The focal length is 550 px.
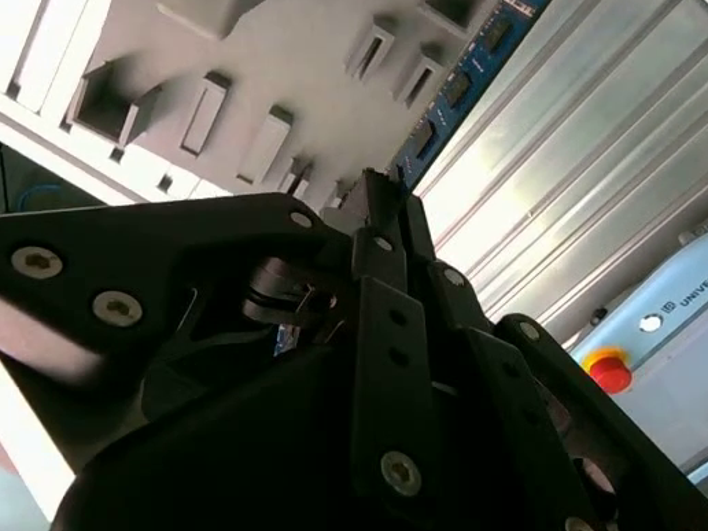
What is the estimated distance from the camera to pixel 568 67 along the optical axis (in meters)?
0.353

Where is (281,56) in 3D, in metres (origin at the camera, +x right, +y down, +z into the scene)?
(-0.047, -0.135, 0.347)

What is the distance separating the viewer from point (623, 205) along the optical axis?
40.7 centimetres

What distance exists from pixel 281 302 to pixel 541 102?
31.3 cm

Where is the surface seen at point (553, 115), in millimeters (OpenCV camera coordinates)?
(137, -103, 371)

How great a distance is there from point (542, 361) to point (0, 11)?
15.62 inches

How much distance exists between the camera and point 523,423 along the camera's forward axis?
86 mm

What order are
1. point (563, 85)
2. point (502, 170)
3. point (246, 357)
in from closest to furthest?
point (246, 357) → point (563, 85) → point (502, 170)

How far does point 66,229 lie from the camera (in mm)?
82

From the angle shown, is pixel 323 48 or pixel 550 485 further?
pixel 323 48

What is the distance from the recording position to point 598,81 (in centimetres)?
35.7

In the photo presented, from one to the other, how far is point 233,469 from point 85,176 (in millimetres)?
399

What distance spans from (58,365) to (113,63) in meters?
0.340

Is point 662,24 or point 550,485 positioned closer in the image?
point 550,485

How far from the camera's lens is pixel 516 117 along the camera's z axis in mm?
372

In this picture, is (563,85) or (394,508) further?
(563,85)

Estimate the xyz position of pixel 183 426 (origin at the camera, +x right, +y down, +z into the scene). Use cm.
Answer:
(-2.1, 2.0, 6.7)

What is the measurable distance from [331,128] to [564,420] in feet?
0.972

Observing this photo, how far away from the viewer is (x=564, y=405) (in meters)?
0.113

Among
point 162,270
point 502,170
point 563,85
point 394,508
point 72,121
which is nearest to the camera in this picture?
point 394,508

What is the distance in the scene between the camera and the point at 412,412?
0.079m

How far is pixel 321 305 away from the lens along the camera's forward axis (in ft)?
0.373

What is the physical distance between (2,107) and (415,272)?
377 millimetres
